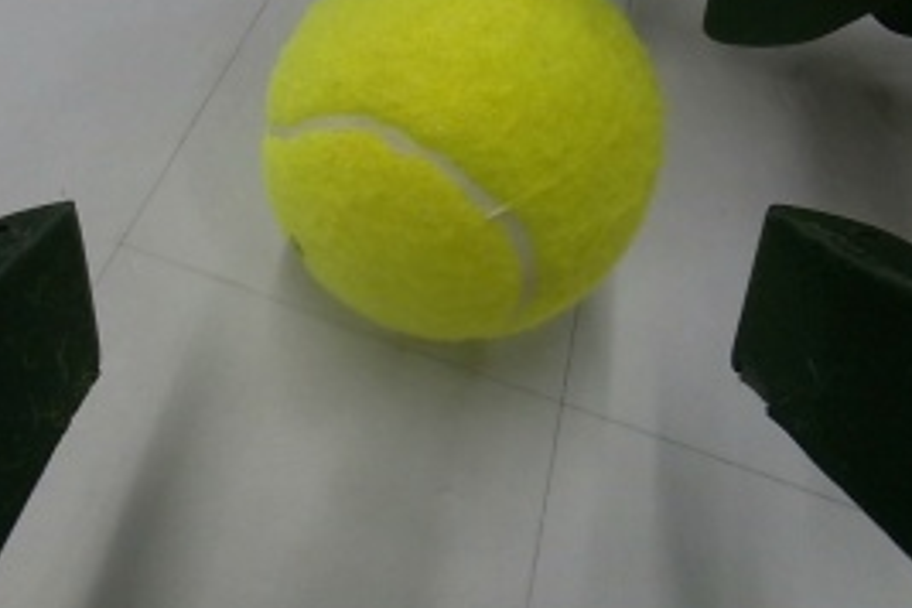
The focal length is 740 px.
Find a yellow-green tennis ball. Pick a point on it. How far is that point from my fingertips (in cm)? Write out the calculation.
Where the fingertips would meet: at (401, 272), depth ≈ 10.8 cm
Yellow-green tennis ball: at (462, 141), depth ≈ 9.9 cm
Ahead = object depth - fingertip depth = 9.9 - 10.8 = -0.9 cm
Right of the fingertips ≈ 0.8 cm
Down from the fingertips ≈ -1.7 cm
Distance = sqrt(ahead^2 + right^2 + down^2) = sqrt((-0.9)^2 + 0.8^2 + (-1.7)^2) = 2.1 cm
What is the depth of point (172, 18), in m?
0.182
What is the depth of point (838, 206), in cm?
19.3
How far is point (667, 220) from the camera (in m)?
0.178
